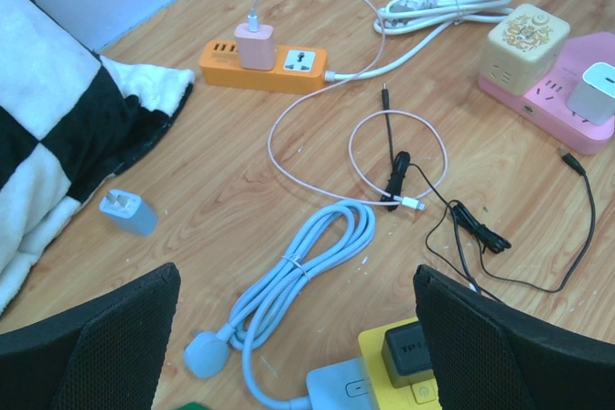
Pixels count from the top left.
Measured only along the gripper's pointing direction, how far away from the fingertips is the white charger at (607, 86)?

approximately 24.5 cm

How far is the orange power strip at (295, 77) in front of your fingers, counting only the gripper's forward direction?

approximately 34.9 cm

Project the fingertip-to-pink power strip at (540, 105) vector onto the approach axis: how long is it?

approximately 27.8 cm

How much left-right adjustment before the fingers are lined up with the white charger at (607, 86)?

right 28.0 cm

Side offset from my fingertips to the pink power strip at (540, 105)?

right 25.3 cm

